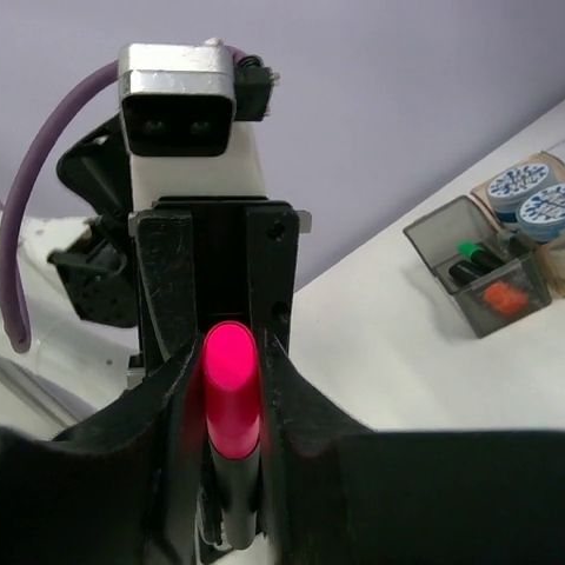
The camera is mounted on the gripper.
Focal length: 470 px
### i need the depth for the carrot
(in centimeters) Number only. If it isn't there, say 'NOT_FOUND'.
NOT_FOUND

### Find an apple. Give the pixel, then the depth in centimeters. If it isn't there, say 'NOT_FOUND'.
NOT_FOUND

